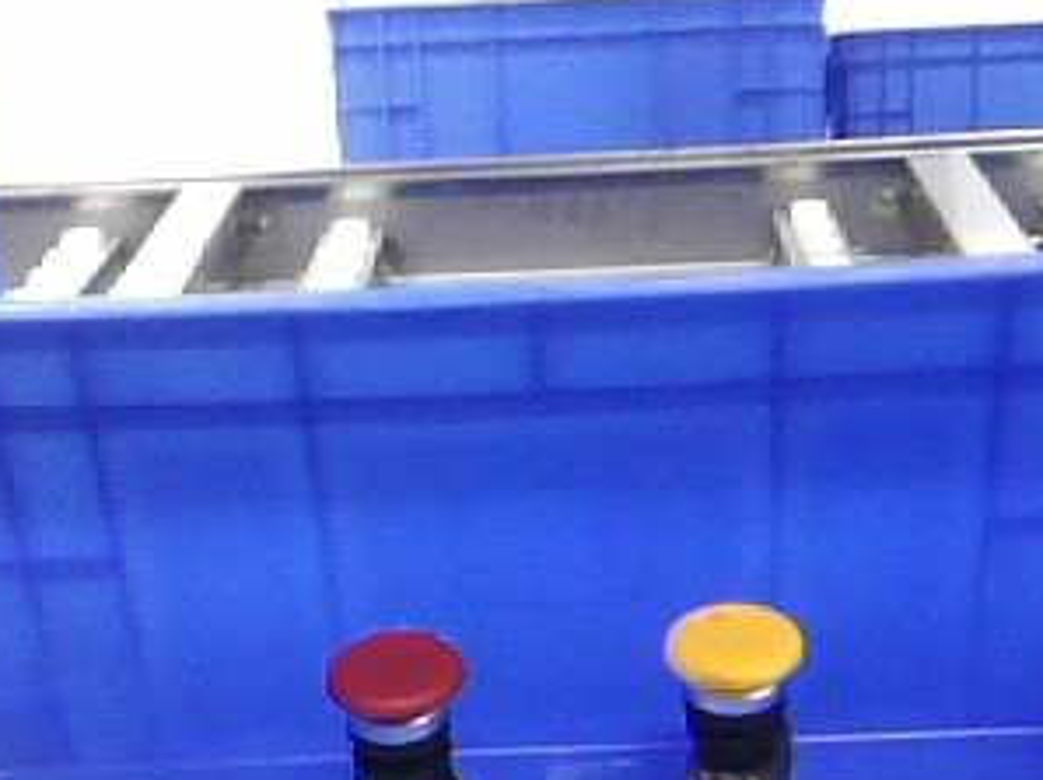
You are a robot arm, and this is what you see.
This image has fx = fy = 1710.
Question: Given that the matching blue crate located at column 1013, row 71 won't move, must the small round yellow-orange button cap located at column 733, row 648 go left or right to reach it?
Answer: right

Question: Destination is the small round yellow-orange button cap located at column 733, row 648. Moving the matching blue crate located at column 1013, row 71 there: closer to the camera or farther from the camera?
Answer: closer

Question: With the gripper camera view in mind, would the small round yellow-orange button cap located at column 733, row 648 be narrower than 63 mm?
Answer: yes

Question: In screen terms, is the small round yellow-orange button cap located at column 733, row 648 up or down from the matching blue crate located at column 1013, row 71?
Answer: down

